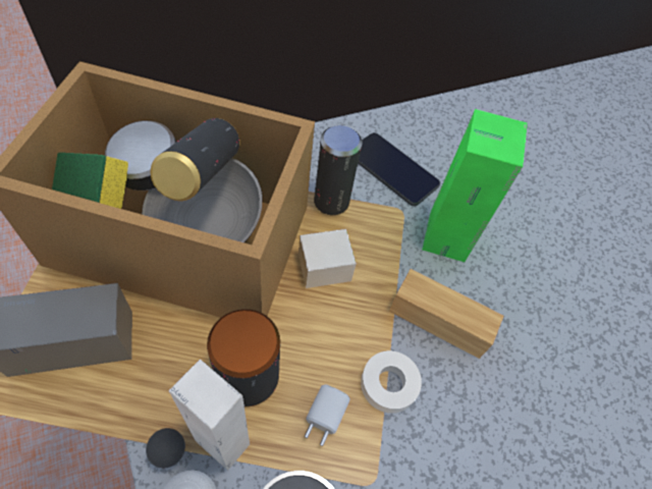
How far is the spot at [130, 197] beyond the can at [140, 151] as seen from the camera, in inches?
approx. 4.8 inches
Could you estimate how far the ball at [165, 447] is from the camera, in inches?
approx. 20.8 inches
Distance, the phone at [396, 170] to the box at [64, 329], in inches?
approx. 19.9 inches
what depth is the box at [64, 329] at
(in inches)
approx. 21.6 inches
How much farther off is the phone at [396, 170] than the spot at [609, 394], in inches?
approx. 6.3 inches
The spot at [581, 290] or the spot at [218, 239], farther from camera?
the spot at [581, 290]
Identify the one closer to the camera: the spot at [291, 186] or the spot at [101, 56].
the spot at [291, 186]
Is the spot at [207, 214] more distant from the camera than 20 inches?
yep
